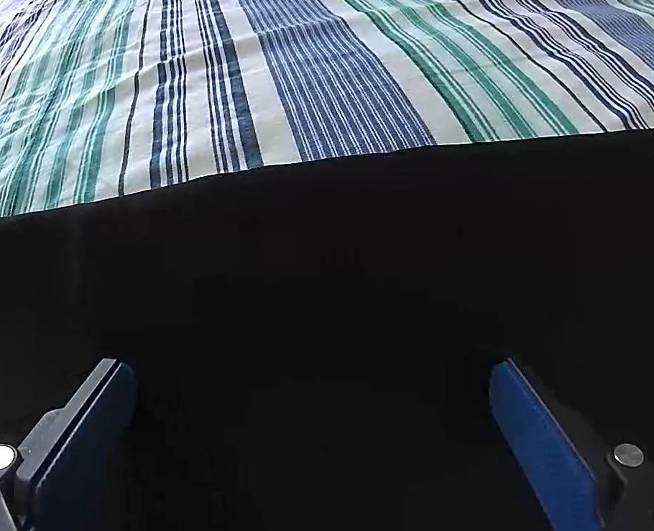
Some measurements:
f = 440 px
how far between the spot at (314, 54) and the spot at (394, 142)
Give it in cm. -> About 8.3 cm
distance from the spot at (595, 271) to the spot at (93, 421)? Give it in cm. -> About 14.2 cm
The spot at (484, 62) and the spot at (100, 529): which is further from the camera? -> The spot at (484, 62)
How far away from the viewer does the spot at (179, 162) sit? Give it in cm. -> About 17.3 cm
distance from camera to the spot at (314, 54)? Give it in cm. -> About 21.2 cm
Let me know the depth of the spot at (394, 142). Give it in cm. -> About 16.8 cm
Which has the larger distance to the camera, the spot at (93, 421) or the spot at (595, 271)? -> The spot at (595, 271)
